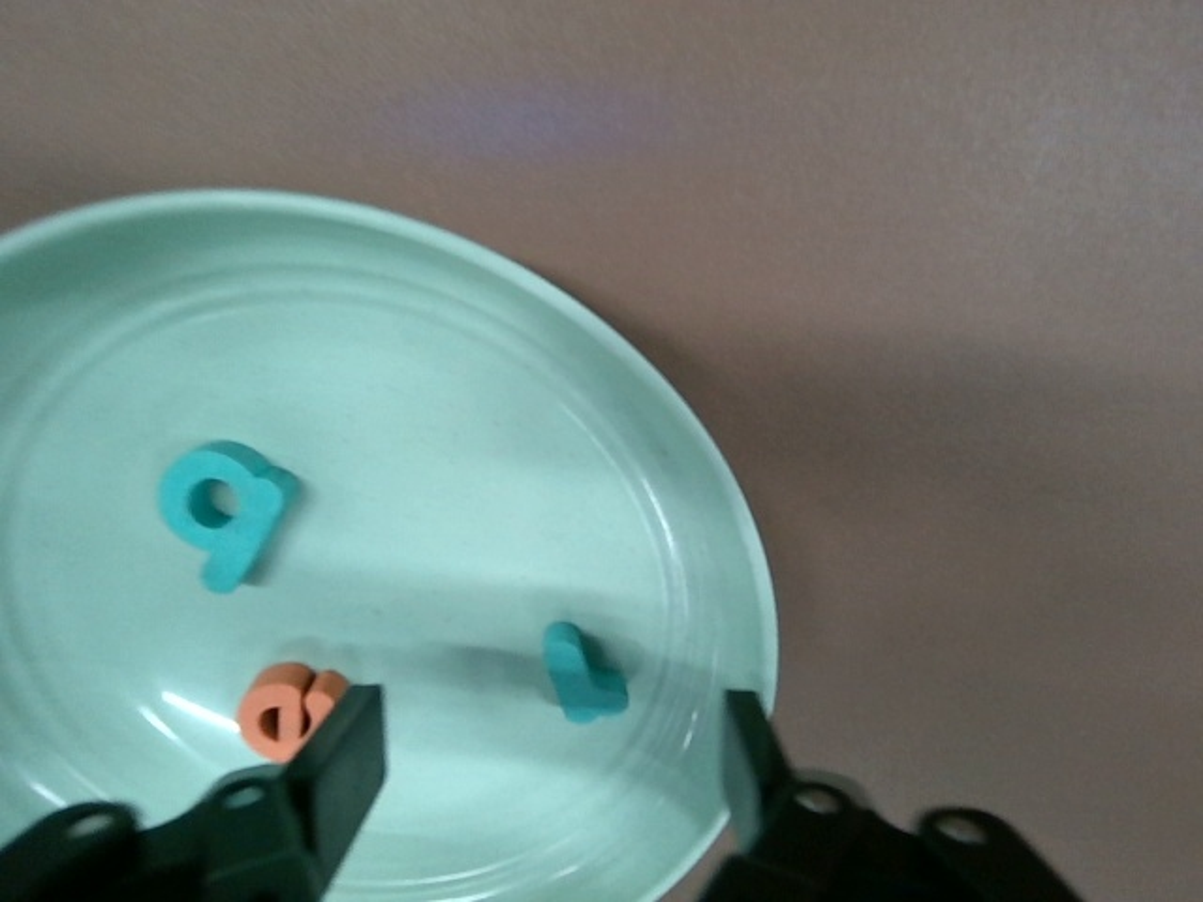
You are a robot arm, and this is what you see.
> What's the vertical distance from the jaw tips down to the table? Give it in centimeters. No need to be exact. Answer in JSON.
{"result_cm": 2}
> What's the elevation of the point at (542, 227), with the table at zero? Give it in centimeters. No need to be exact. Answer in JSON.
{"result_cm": 0}
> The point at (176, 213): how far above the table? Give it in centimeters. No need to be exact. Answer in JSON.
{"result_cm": 3}
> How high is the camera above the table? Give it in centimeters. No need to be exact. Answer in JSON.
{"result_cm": 16}
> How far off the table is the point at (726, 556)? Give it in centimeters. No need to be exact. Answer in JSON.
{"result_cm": 2}
